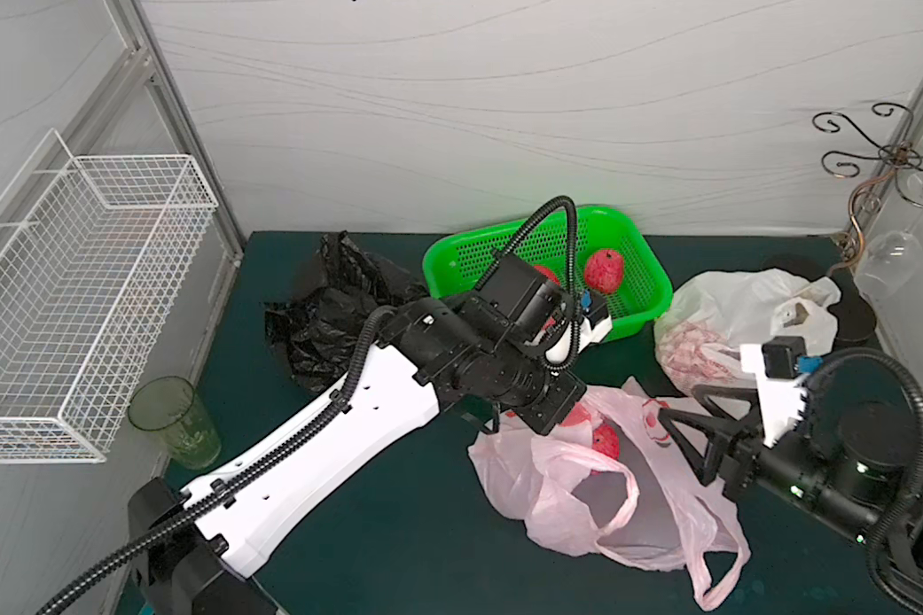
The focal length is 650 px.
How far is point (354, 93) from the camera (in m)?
1.045
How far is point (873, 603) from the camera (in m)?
0.488
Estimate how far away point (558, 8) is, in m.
0.936
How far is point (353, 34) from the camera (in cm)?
95.8
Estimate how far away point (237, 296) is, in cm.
117.5
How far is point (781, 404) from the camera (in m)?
0.552
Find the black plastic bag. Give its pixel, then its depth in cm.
(343, 296), 97.6 cm
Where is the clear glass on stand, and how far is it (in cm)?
(894, 253), 89.2 cm
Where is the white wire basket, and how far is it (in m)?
(35, 331), 0.704 m
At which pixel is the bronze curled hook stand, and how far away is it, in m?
(921, 182), 0.831 m
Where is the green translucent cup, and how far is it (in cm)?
(163, 405), 85.8 cm
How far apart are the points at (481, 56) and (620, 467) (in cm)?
65.0
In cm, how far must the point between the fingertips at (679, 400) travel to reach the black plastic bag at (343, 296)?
54.7
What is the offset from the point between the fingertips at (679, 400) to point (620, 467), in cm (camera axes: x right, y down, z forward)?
-6.3, 6.3, -1.9
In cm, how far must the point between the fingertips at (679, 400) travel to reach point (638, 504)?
11.3
